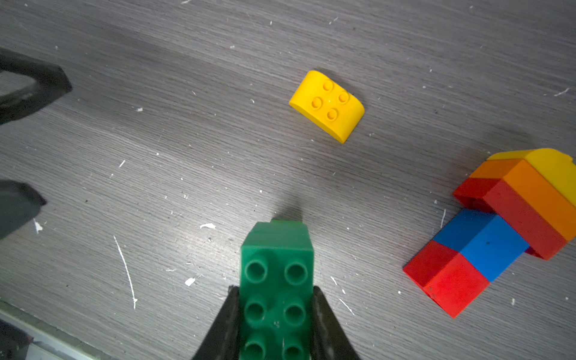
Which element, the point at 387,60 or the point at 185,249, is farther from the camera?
the point at 185,249

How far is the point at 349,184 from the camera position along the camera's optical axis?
7.40 inches

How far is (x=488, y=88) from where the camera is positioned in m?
0.172

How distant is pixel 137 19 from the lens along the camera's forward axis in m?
0.202

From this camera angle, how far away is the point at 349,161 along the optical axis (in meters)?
0.187

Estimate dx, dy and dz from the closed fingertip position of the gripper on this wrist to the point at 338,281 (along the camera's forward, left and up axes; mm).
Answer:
(99, -57, -39)

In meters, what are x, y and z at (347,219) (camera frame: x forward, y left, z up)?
(0.190, -0.065, -0.034)

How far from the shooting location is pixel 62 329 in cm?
23.2

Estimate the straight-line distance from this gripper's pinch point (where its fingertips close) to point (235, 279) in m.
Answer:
0.127

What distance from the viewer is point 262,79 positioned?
0.192 metres

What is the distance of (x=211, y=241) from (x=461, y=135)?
0.817 ft

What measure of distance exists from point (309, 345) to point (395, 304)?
15.2 centimetres

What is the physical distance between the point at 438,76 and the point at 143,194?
29.9 cm

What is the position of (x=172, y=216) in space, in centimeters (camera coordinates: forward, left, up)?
(21.0, 11.1, -3.4)

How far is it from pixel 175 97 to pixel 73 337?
0.282 meters

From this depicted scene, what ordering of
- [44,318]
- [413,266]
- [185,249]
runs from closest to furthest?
[413,266], [185,249], [44,318]

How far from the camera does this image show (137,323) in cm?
22.1

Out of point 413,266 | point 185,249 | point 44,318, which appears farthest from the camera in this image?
point 44,318

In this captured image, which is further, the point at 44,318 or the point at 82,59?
the point at 44,318

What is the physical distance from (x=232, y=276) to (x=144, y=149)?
0.152 metres

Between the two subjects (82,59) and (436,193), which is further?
(82,59)

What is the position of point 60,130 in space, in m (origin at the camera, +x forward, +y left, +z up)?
(0.218, 0.237, 0.051)

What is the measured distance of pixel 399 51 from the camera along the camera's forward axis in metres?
0.177

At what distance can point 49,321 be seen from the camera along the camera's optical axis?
23.3 centimetres

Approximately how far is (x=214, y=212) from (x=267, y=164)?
71 millimetres

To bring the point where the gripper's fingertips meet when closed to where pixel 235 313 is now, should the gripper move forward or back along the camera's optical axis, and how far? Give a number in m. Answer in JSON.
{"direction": "back", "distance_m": 0.017}

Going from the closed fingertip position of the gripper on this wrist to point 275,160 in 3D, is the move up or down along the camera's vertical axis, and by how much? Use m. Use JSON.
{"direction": "up", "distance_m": 0.069}
